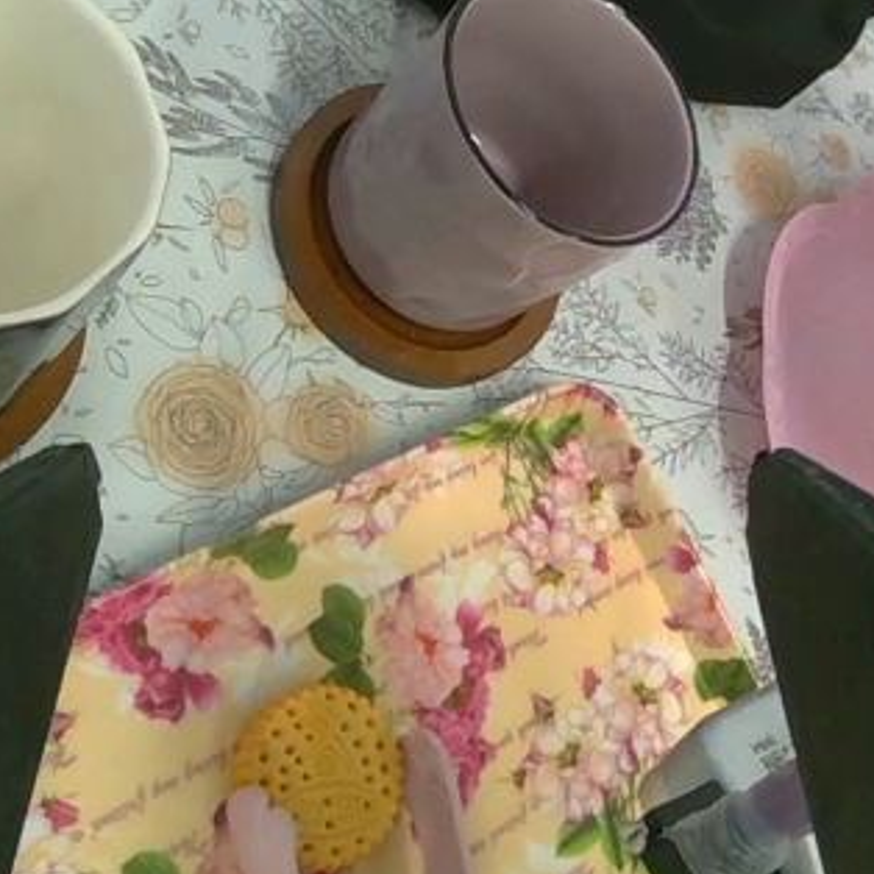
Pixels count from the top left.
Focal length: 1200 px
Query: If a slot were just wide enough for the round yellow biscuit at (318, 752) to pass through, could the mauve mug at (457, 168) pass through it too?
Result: no
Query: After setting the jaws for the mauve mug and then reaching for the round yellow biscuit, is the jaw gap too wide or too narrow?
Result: too wide
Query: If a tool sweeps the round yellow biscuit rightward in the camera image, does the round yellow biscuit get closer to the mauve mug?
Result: yes
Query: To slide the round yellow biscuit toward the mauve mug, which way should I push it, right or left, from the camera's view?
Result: right
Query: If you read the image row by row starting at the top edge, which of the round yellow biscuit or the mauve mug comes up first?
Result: the mauve mug
